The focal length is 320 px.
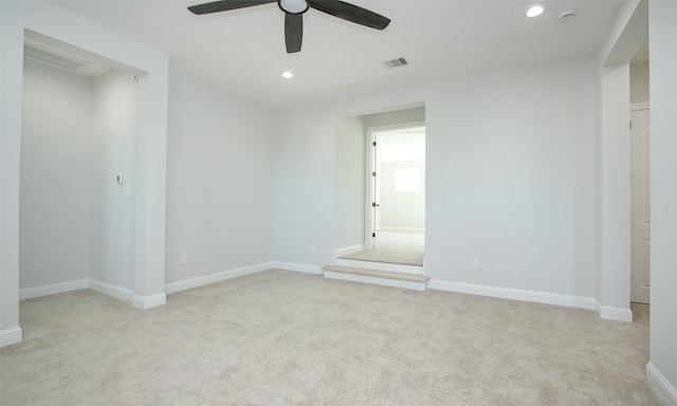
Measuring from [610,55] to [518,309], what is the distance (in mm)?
2601

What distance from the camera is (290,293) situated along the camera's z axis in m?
4.07

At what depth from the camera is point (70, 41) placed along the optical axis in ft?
9.31

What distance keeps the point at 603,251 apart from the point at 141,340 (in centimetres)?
429

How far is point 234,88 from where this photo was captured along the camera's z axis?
468cm

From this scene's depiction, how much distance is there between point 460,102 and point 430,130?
511 mm

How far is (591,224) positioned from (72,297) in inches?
235

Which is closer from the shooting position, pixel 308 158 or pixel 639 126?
pixel 639 126

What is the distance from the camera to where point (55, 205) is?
4055 mm

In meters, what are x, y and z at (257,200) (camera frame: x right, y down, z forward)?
(-1.36, -0.04, 5.41)

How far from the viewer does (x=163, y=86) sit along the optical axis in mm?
3578

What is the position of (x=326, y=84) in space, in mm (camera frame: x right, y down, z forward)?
(-169, -1656, 4492)

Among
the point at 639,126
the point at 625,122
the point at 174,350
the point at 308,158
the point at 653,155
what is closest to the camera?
the point at 653,155

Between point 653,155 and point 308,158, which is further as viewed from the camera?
point 308,158

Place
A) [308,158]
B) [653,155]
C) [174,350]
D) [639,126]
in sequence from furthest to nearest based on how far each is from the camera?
[308,158]
[639,126]
[174,350]
[653,155]

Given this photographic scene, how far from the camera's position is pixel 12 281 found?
2.51m

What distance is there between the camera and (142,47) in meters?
3.37

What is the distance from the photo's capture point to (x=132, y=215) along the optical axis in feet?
12.3

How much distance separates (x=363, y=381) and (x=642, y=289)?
3700mm

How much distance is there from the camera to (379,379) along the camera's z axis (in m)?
2.07

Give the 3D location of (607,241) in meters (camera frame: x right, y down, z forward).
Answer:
(2.62, 0.38, 3.14)

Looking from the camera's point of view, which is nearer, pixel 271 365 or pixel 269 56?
pixel 271 365

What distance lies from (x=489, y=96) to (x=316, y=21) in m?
2.36
